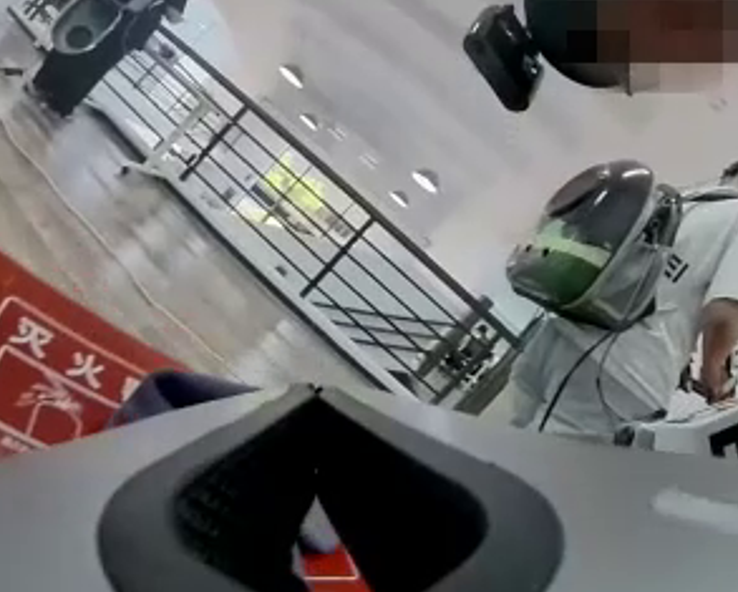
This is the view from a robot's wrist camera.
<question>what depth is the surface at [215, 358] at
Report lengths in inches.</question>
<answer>around 56.9 in</answer>
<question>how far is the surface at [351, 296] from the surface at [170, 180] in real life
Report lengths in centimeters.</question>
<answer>around 175.9 cm</answer>
